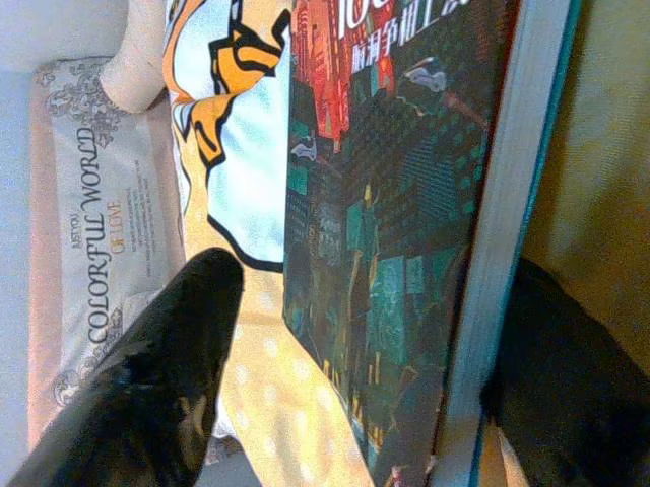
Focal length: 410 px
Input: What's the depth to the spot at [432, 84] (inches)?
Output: Roughly 2.9 in.
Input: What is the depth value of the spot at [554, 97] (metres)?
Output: Roughly 0.061 m.
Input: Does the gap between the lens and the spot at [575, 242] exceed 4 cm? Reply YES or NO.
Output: YES.
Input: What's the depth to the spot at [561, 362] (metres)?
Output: Roughly 0.067 m.
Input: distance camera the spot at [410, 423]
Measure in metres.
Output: Roughly 0.086 m.
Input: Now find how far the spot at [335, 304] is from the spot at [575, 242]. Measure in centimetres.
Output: Roughly 7.5 cm.
